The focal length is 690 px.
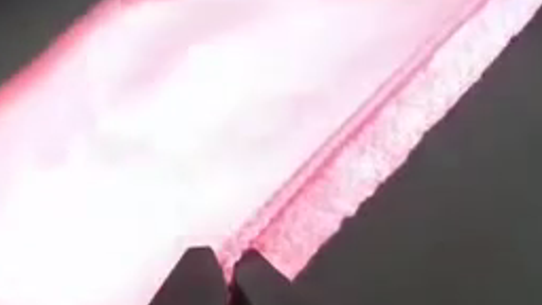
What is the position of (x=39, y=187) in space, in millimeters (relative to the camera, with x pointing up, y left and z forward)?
(-17, 110, 312)

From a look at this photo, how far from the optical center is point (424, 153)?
0.443m

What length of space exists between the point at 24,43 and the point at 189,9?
0.305 ft

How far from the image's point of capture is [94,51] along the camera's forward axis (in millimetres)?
353

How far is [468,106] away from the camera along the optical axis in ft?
1.565

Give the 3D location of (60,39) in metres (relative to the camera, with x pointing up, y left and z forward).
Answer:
(0.061, 0.114, 0.360)

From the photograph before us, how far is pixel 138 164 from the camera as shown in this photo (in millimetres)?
328

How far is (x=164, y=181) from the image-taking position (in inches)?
12.84

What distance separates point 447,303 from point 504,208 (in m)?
0.084

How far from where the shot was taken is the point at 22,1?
1.179 feet

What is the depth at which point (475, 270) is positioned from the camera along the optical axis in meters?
0.422

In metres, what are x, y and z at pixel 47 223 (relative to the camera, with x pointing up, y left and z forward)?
(-0.033, 0.104, 0.306)

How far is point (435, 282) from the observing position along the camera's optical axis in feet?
1.330

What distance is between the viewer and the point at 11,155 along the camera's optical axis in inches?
12.37
